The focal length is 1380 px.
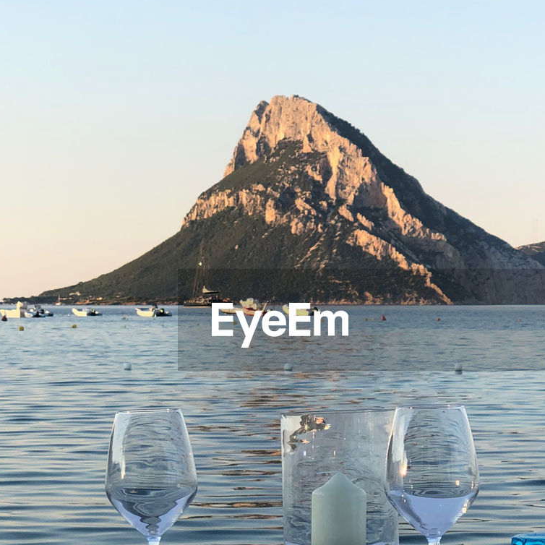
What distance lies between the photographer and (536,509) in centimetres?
964

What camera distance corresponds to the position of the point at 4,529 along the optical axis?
8.84m

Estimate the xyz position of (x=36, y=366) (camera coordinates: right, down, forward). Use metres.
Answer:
(-6.51, 2.61, 38.29)

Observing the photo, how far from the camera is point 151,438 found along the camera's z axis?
6.04 feet

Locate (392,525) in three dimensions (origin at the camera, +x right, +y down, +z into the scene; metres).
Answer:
(0.17, 0.37, 1.99)

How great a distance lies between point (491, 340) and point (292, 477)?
7594cm

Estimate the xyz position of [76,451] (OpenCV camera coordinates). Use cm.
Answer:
(-197, 181, 1397)

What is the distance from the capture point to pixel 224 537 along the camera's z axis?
27.7 ft

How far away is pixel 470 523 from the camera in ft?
29.9

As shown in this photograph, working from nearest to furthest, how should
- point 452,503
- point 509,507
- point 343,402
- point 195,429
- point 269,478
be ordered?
point 452,503, point 509,507, point 269,478, point 195,429, point 343,402

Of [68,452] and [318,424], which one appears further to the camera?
[68,452]

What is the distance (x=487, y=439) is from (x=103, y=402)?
865 cm

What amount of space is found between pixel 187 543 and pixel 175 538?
0.66m

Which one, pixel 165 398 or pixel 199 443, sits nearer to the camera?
pixel 199 443

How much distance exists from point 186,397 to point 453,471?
932 inches

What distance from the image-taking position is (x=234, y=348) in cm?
6669

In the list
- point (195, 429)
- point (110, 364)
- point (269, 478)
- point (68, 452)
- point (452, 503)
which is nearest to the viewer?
point (452, 503)

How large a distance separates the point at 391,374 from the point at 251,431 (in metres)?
19.8

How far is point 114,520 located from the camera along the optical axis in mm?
9175

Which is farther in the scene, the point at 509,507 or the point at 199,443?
the point at 199,443

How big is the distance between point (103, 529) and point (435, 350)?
52142mm

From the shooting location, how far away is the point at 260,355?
182 feet

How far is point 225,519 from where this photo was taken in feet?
30.1
